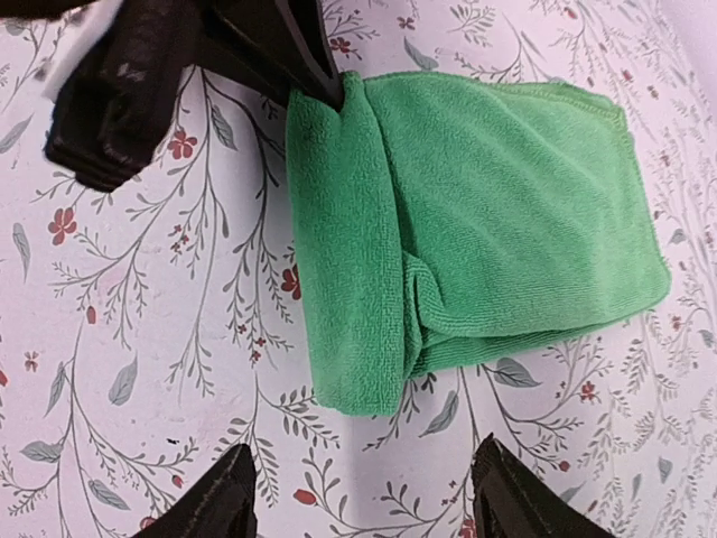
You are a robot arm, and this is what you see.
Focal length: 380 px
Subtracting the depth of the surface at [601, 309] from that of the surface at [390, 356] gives -0.039m.
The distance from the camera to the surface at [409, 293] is 0.146m.
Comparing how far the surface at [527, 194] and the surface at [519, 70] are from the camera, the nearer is the surface at [527, 194].
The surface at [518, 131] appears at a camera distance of 0.183m.
